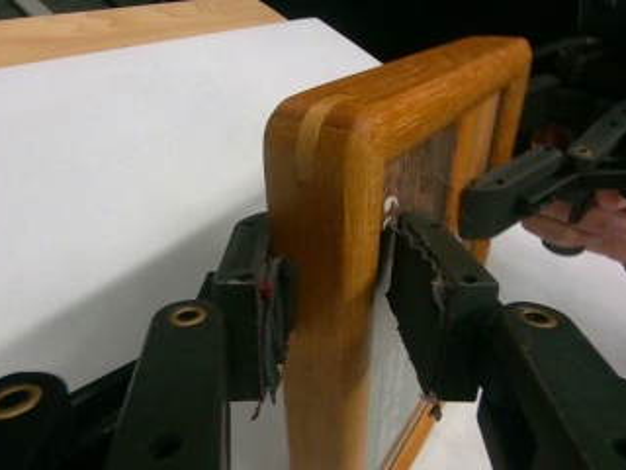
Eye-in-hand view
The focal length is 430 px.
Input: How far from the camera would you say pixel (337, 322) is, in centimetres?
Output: approximately 9.2 centimetres
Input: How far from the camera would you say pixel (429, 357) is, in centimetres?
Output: approximately 7.6 centimetres
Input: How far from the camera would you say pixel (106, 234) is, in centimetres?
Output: approximately 22.3 centimetres
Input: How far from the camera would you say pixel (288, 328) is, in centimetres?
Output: approximately 9.2 centimetres
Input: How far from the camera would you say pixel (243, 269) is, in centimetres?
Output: approximately 7.7 centimetres
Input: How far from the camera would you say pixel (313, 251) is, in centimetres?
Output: approximately 8.7 centimetres
